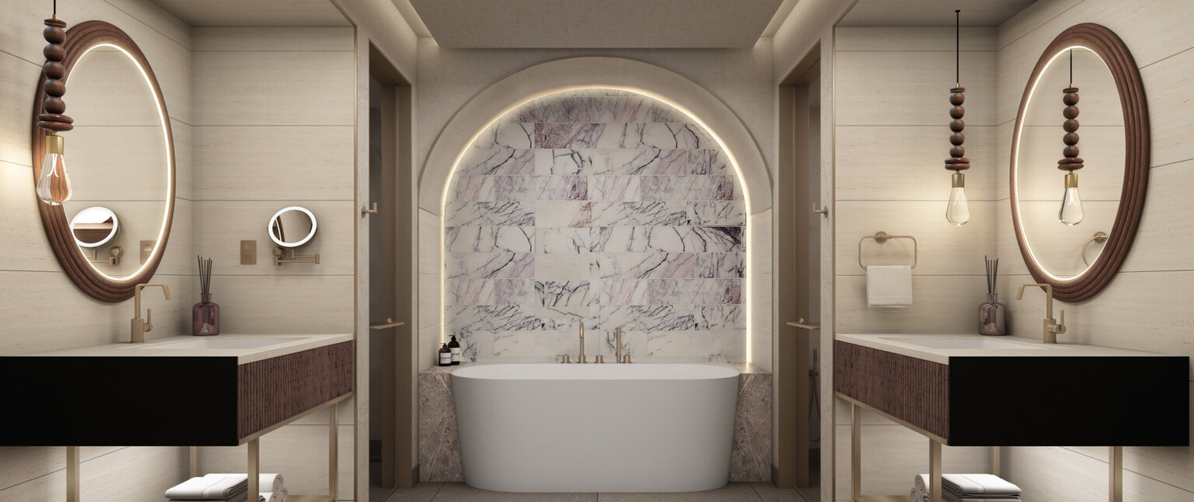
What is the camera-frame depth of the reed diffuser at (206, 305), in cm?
273.4
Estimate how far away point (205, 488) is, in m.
2.357
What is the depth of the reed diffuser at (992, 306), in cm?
279.9
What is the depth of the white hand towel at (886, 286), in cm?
286.5
